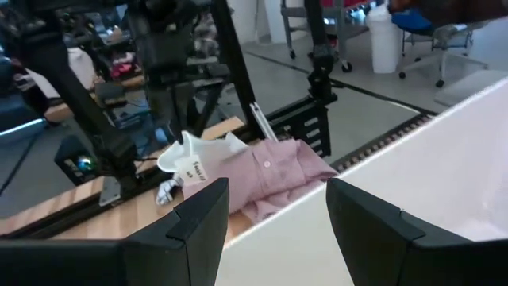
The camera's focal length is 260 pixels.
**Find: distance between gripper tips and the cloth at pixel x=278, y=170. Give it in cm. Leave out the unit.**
40.1

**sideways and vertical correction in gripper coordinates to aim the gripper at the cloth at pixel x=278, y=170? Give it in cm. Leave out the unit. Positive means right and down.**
(3.1, 16.3)

